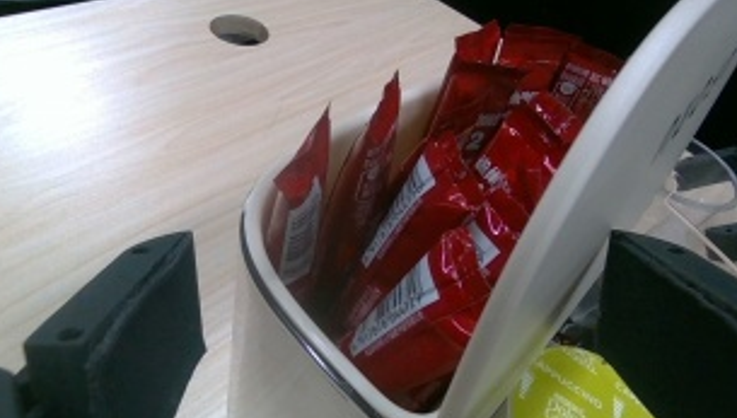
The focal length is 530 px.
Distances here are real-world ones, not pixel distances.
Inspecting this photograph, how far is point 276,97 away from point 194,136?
7.7 cm

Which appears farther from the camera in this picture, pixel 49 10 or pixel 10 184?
pixel 49 10

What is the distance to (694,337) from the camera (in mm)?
68

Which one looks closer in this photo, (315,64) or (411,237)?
(411,237)

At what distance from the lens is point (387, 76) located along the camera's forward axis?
17.74 inches

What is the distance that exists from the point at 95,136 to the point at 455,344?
0.285 meters

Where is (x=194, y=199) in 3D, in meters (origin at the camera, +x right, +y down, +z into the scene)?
(-0.101, -0.005, 0.300)

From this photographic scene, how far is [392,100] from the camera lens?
5.35 inches

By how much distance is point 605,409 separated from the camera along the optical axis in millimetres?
135

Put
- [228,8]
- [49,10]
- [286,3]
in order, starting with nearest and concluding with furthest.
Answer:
[49,10], [228,8], [286,3]

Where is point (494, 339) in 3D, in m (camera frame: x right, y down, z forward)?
(0.015, 0.015, 0.061)

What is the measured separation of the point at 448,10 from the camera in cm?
57.8

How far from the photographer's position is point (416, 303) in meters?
0.115

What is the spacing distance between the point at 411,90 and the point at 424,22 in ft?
1.308

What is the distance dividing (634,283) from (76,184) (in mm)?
289

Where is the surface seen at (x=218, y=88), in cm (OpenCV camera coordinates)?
(-10.9, -8.7, 37.9)

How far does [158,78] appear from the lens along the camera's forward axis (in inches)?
14.48

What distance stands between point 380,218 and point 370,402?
0.204ft

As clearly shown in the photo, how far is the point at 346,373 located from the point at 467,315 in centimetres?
2.7

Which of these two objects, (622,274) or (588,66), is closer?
(622,274)

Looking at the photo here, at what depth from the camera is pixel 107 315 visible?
67mm

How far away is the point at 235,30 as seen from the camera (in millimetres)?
463

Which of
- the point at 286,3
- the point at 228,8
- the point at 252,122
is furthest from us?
the point at 286,3
